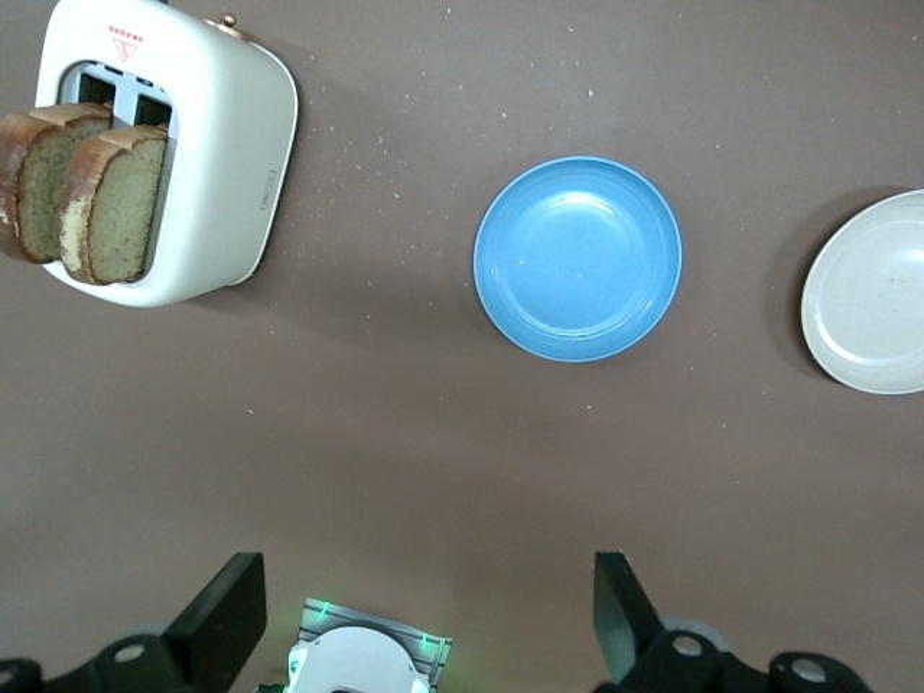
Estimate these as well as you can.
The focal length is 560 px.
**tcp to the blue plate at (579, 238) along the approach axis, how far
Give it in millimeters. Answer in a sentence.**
The axial distance from the jaws to the blue plate at (579, 238) is 399 millimeters.

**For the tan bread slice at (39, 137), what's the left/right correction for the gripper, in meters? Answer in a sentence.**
The arm's lateral step to align the jaws with the tan bread slice at (39, 137) is 0.255 meters to the left.

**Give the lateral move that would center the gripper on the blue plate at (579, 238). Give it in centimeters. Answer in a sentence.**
Measured left/right from the fingertips, the blue plate at (579, 238) sits 12.0 centimeters to the right.

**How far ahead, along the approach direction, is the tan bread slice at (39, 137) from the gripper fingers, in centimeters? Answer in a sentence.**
Along where the gripper points, the separation between its tips and the tan bread slice at (39, 137) is 19.6 centimeters.

